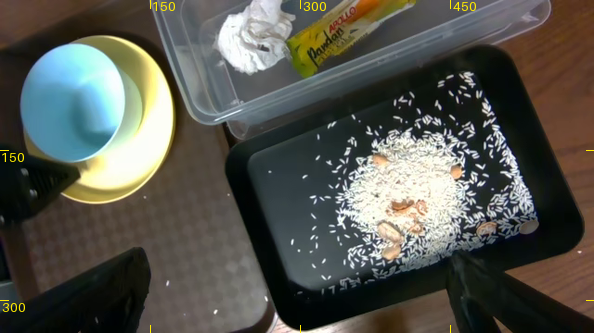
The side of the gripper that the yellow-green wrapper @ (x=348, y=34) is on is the right.
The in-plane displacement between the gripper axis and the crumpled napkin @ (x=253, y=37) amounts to 1.6 inches to the left and 2.5 inches up.
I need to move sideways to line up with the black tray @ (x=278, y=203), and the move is 0.7 inches to the left.
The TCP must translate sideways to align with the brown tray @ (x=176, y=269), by 5.2 inches to the left.
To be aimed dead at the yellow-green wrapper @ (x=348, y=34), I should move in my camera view up.
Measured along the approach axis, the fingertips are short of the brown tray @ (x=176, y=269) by 7.2 inches.
